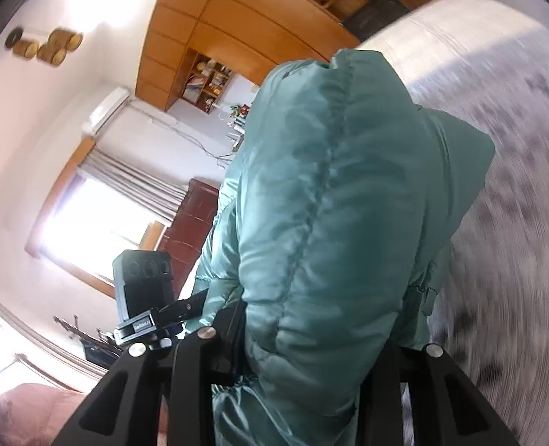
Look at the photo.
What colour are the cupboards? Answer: Orange-brown
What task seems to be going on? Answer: Handling a padded garment or fabric item
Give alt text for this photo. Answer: A black gripper holds a puffy green fabric item in a tilted view of a bedroom.
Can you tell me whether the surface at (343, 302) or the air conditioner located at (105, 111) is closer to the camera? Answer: the surface at (343, 302)
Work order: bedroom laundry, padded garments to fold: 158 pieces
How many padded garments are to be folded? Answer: The work order lists 158 pieces to fold.
